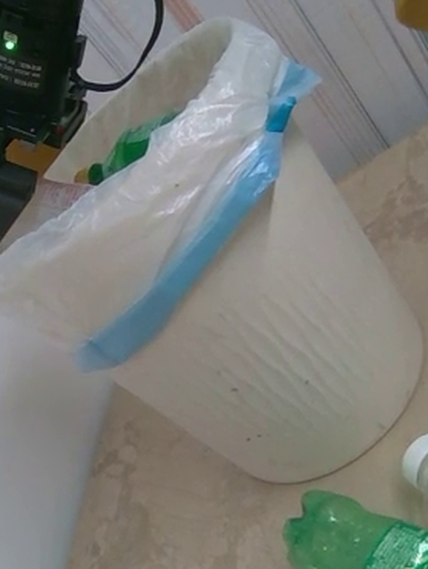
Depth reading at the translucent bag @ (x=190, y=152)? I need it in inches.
Roughly 13.1 inches.
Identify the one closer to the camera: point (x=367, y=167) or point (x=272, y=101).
Point (x=272, y=101).
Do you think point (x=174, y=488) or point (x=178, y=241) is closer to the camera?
Point (x=178, y=241).
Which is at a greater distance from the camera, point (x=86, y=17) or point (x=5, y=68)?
Point (x=86, y=17).
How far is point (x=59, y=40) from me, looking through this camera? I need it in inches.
Roughly 13.6 inches.
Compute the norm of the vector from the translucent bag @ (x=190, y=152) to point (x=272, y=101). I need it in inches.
Roughly 2.9 inches.
